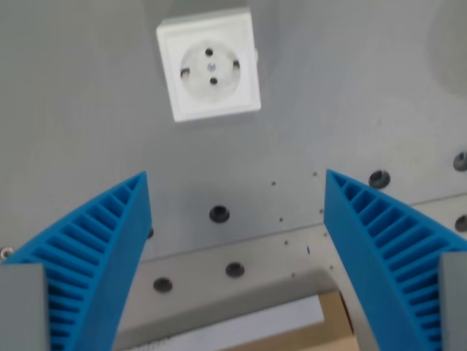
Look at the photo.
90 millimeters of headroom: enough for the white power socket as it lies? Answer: Yes
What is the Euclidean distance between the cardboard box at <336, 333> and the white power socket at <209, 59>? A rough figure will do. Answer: 249 millimeters
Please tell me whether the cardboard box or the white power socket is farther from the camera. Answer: The cardboard box
